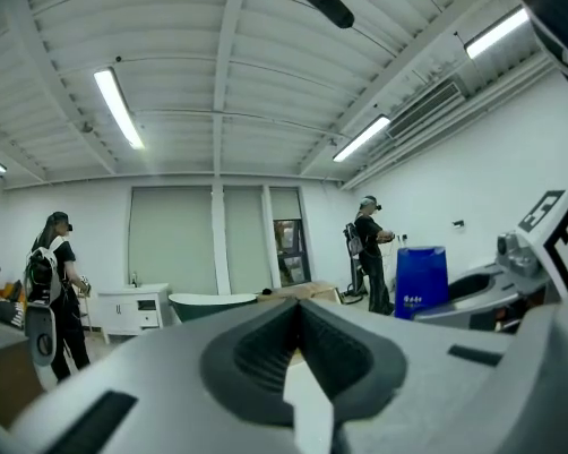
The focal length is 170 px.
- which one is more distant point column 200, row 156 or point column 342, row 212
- Point column 342, row 212.
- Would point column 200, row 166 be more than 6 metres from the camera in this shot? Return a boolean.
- False
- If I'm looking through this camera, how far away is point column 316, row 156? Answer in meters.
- Approx. 2.82 metres.
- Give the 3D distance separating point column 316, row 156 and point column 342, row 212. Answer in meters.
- Approx. 1.71 metres.
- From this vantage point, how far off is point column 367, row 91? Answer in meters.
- Approx. 1.58 metres.
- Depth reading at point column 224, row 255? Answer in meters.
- Approx. 2.93 metres.
